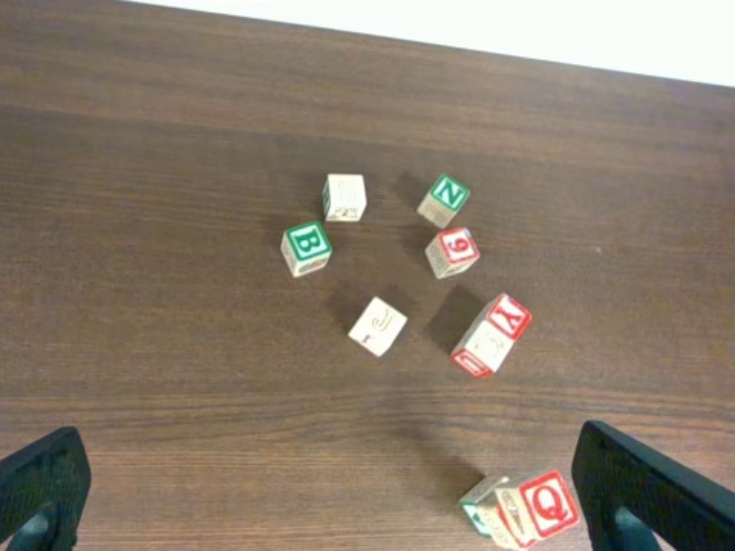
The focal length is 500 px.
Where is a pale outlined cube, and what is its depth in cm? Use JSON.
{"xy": [305, 245], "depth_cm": 39.5}
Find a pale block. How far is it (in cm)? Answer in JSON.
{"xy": [375, 329], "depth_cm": 37.8}
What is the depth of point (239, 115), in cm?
47.2
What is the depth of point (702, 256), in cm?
51.6
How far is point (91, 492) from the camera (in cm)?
32.6
